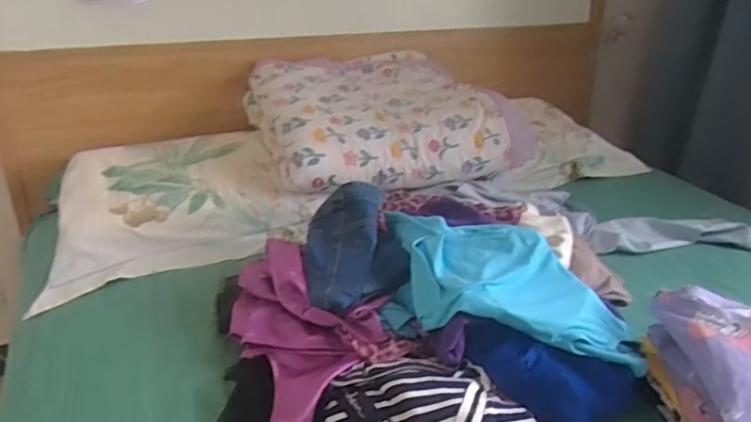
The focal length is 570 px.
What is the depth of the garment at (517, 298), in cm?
81.4
